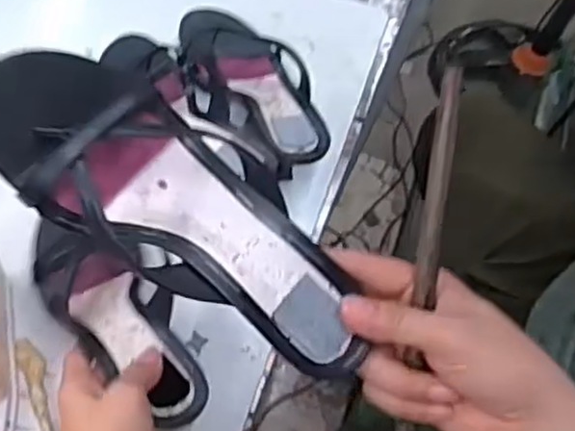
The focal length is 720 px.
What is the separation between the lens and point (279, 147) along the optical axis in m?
0.597

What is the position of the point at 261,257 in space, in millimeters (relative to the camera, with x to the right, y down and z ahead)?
(-17, 21, 385)

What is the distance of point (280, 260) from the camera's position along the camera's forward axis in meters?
0.389

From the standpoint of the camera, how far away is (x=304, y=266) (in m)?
0.393

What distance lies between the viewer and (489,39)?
1.972 m

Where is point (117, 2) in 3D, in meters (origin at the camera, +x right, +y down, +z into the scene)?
(-0.189, -0.236, 0.761)

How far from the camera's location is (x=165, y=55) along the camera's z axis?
67.7 centimetres

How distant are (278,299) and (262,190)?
5.9cm

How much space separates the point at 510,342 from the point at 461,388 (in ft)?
0.108

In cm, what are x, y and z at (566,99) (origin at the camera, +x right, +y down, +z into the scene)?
(40.2, -17.7, 116.2)

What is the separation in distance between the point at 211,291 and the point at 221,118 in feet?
0.936

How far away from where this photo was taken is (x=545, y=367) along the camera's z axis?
390 mm

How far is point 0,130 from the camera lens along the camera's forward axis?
34.6 centimetres

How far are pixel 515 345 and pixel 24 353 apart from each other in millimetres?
328

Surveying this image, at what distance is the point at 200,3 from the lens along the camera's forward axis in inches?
30.57

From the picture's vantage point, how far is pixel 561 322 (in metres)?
0.647

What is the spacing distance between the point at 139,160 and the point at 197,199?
3.9cm
